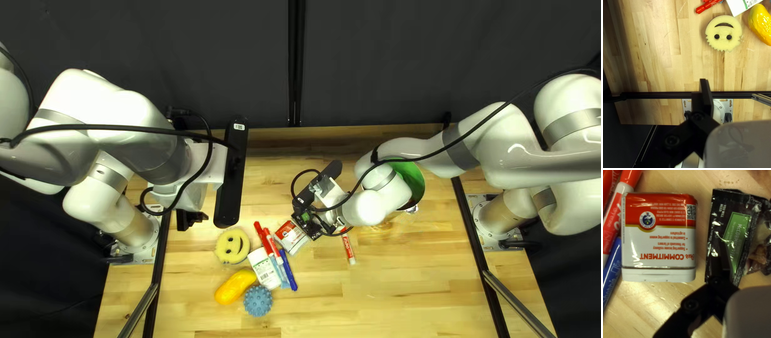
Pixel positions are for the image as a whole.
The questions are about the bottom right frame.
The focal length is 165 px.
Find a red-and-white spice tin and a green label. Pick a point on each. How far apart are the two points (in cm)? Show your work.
Red-and-white spice tin: pixel (659, 236), depth ≈ 15.0 cm
Green label: pixel (737, 236), depth ≈ 17.4 cm
Offset in the image plane ≈ 7.6 cm
Depth offset = 17.4 − 15.0 = 2.4 cm
Total distance = √(offset in the image plane² + depth offset²) = √(7.6² + 2.4²) = 8.0 cm
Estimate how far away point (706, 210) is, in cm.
19.1
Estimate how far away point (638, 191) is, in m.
0.189
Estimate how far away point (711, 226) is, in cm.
18.0
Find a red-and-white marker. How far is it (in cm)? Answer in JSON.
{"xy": [606, 229], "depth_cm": 16.8}
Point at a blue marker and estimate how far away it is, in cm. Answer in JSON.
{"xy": [604, 294], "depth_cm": 18.4}
